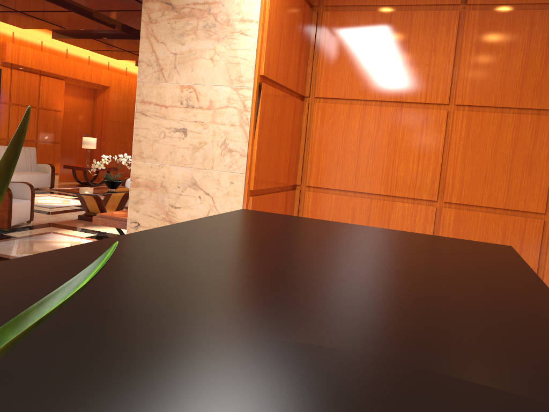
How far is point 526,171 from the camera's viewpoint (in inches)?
147

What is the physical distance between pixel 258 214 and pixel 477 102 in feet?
9.23

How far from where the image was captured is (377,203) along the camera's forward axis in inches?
162

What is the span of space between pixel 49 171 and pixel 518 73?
10111 millimetres

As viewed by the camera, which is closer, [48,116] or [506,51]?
[506,51]

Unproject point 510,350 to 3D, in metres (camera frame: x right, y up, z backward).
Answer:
(0.31, -0.22, -0.63)

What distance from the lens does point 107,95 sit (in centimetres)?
1345

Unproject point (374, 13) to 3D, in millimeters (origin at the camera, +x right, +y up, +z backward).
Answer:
(854, 1483, -4056)

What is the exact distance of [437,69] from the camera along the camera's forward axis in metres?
3.91

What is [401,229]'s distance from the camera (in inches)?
160

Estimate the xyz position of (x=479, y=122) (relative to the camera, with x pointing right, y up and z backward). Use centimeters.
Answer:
(164, 52, -382)

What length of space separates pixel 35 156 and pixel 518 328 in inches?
468

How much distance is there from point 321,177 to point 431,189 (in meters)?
0.94

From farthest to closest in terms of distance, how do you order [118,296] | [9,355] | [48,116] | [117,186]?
[48,116] > [117,186] > [118,296] > [9,355]

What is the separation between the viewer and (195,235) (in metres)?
1.21

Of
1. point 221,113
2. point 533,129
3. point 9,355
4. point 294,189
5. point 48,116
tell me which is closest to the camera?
point 9,355

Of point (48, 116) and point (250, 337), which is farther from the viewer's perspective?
point (48, 116)

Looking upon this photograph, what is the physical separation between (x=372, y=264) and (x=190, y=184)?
252 cm

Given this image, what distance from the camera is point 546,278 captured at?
146 inches

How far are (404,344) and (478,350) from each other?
10 cm

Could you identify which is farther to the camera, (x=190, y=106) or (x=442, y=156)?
(x=442, y=156)

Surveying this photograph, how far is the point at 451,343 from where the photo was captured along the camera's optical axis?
25.0 inches

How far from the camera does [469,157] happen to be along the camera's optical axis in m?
3.86
